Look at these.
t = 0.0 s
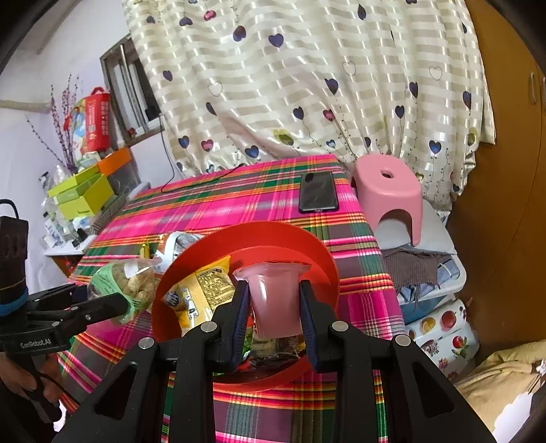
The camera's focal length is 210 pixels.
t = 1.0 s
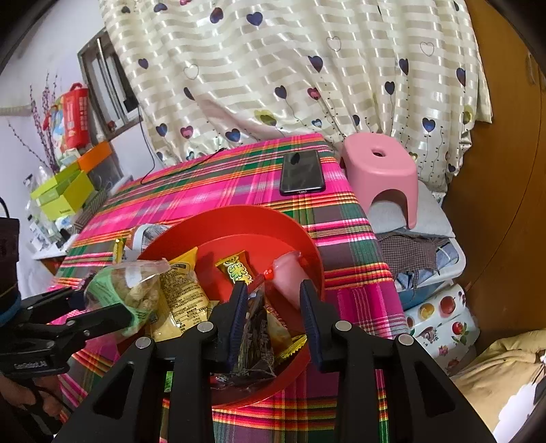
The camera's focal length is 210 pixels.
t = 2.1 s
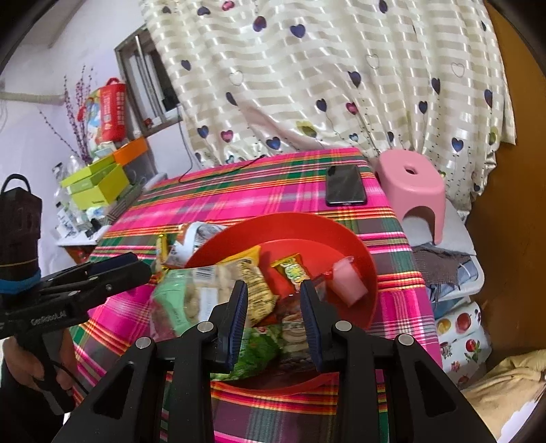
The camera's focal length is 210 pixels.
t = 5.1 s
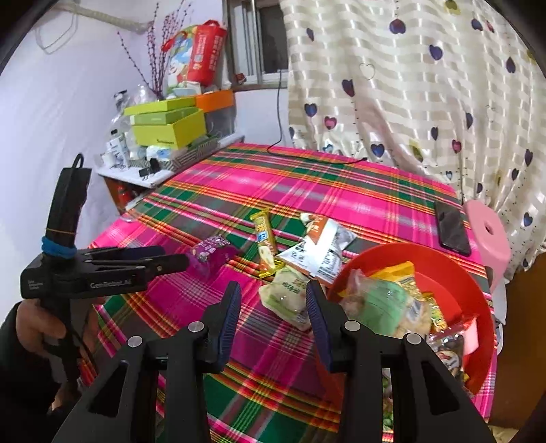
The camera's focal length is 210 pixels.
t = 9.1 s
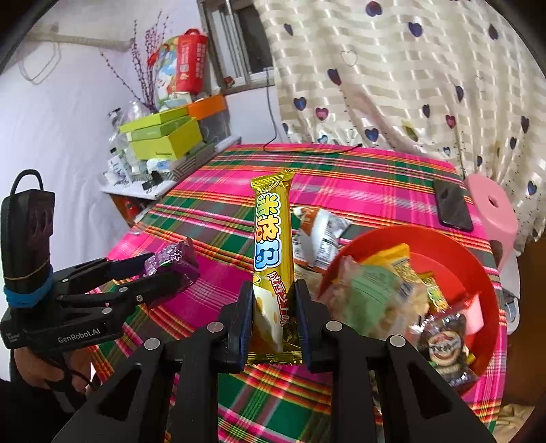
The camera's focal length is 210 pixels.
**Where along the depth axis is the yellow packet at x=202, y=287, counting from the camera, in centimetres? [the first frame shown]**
21.1 cm

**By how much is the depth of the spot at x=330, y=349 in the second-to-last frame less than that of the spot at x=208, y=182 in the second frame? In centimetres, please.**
38.2 cm

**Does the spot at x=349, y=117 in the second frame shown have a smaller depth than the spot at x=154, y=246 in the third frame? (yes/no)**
no

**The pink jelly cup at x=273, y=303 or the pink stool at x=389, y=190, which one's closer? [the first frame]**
the pink jelly cup

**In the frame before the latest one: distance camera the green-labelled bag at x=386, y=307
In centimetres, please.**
12.8 cm

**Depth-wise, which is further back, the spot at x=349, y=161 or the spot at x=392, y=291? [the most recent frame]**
the spot at x=349, y=161

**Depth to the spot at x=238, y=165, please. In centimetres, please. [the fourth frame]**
56.0 cm

